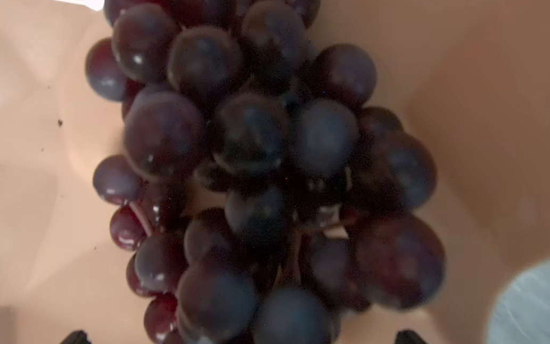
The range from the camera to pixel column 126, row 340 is 14.6 centimeters.
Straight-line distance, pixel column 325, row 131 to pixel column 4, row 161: 13.3 centimeters.
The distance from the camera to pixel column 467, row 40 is 9.1 centimeters.
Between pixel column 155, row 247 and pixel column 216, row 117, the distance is 6.0 centimeters.
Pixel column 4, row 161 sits 13.7 centimeters from the camera.
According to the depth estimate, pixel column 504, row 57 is 8.6 centimeters from the camera.
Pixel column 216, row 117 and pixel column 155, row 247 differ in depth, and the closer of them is pixel column 216, row 117.
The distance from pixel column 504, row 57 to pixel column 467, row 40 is 0.9 centimeters.
